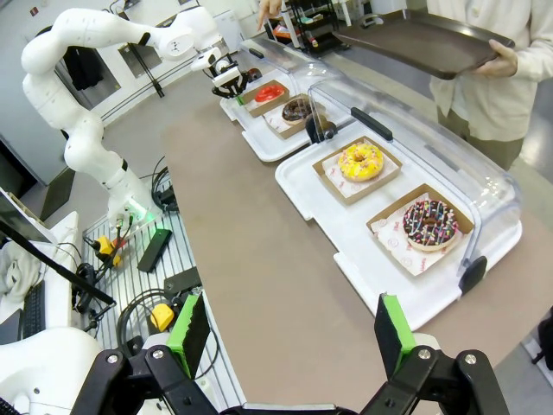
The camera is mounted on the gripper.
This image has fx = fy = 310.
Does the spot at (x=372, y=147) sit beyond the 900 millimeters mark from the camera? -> no
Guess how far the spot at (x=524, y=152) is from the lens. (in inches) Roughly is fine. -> approximately 58 inches
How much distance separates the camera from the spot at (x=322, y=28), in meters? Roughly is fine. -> approximately 2.95 meters
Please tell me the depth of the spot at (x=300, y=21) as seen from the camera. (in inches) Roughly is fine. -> approximately 110 inches
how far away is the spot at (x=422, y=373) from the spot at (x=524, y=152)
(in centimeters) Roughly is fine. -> approximately 207 centimeters
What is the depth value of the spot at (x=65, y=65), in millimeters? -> approximately 3046 millimeters
